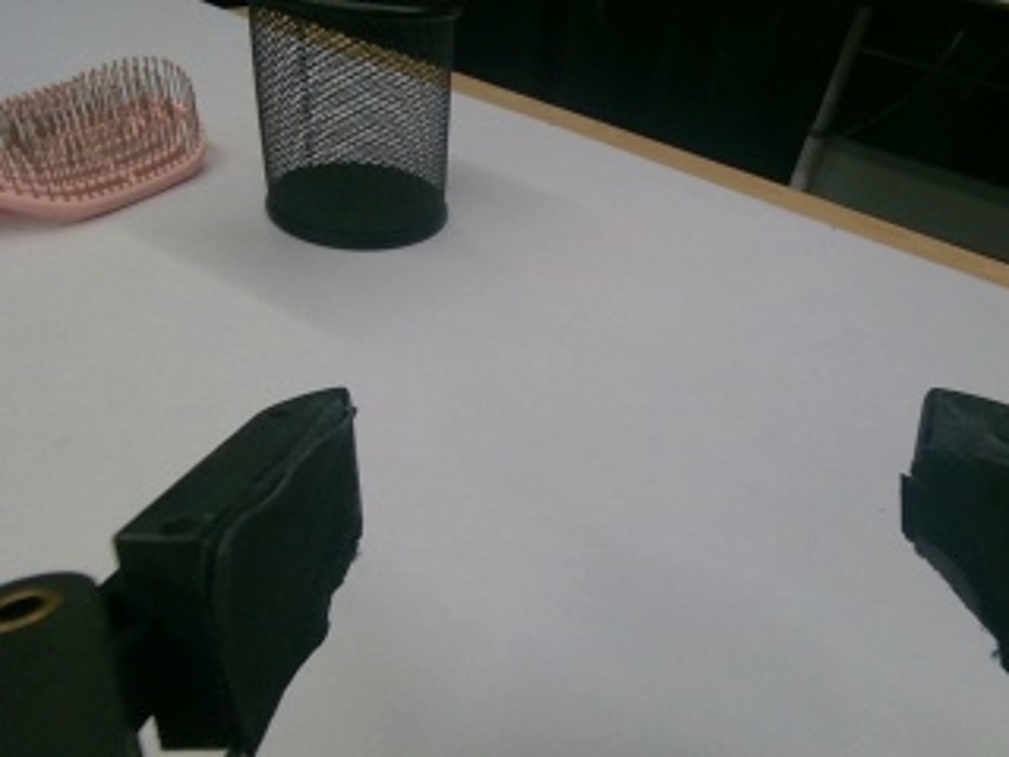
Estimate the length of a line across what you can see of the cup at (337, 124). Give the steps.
Physical size ≈ 7.7 cm
Edges: (260, 124), (446, 124)
Size in pixels = 446 - 260 = 186 px
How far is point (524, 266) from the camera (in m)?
0.311
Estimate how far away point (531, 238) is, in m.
0.334
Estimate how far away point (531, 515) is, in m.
0.198
